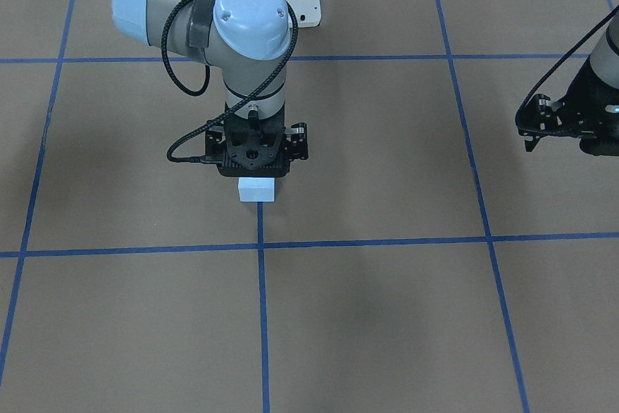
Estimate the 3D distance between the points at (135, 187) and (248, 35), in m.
0.486
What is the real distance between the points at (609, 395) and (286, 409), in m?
0.505
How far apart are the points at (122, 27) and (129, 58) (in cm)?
48.5
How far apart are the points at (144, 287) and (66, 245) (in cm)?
15.3
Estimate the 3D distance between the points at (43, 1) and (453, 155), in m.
0.904
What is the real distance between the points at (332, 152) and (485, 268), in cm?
33.9
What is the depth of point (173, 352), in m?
0.757
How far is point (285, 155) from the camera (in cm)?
71.5
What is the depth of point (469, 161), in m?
0.925
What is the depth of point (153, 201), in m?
0.858
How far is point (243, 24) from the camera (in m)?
0.470
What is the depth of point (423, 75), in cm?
100.5
